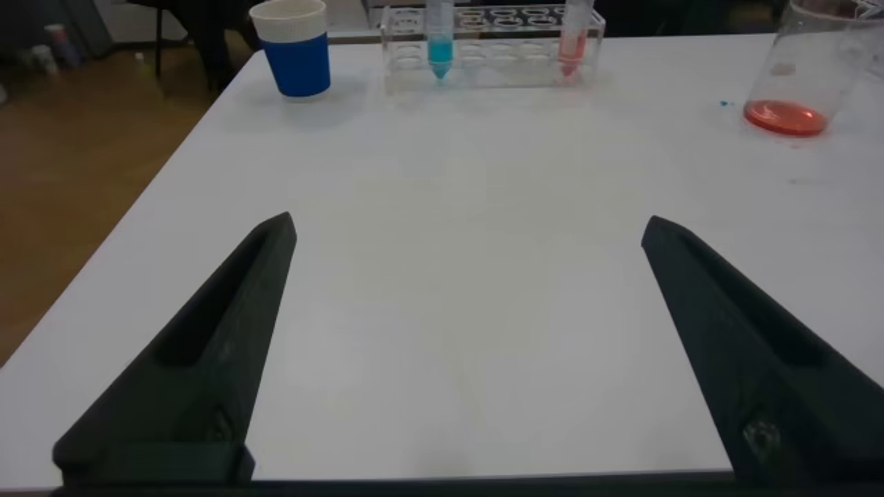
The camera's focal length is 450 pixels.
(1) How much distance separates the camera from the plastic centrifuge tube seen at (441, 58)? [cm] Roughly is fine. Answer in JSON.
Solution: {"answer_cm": 49}
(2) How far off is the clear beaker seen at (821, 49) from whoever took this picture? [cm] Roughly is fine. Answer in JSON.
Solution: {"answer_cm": 37}
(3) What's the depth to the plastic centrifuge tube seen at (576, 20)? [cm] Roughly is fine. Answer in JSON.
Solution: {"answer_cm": 47}
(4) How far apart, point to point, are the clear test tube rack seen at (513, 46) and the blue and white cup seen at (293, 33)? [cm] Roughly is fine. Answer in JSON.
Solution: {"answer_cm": 24}
